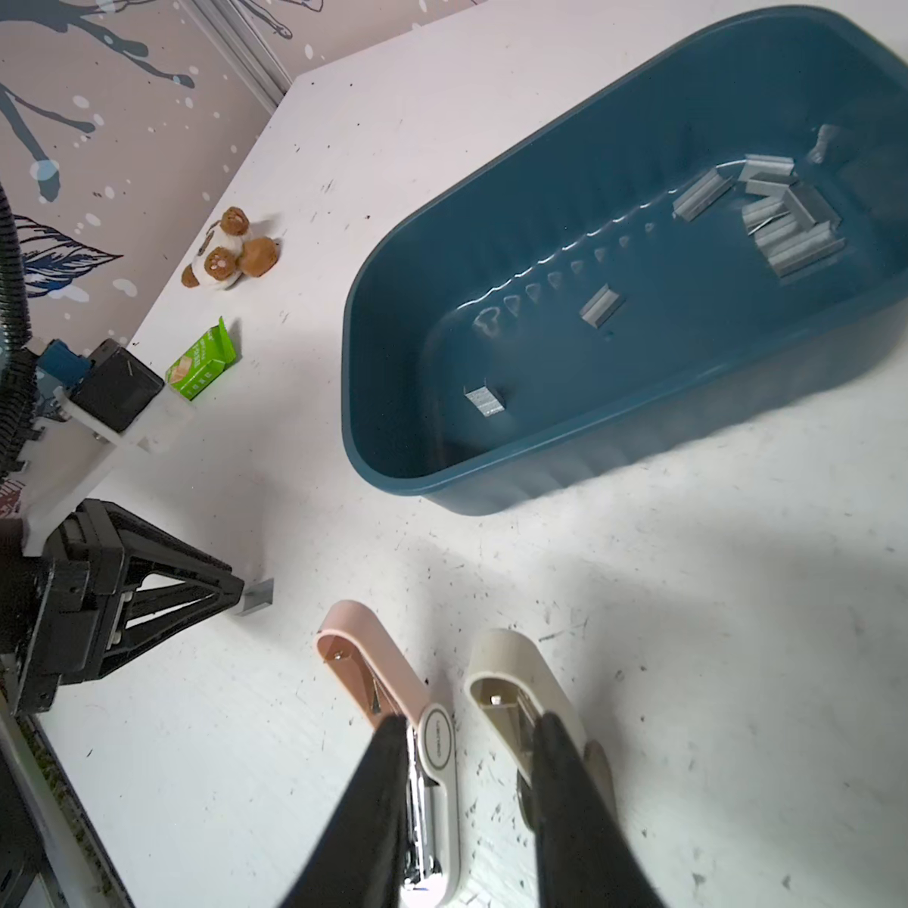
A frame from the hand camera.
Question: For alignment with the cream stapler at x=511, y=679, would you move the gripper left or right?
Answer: Right.

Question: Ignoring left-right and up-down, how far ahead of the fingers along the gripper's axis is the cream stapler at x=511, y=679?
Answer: 43 millimeters.

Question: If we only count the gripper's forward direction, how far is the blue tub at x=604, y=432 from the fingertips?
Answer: 103 millimeters.

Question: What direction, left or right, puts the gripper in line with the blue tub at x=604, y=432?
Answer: Right.

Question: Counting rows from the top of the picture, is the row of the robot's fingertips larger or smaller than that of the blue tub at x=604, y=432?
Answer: Larger.

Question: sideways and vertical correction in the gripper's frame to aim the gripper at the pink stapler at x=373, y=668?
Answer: Left by 34 millimeters, down by 69 millimeters.

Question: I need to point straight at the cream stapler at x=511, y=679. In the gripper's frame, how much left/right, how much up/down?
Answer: Right by 14 millimeters, down by 36 millimeters.

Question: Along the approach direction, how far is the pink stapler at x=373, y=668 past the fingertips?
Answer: 75 millimeters.

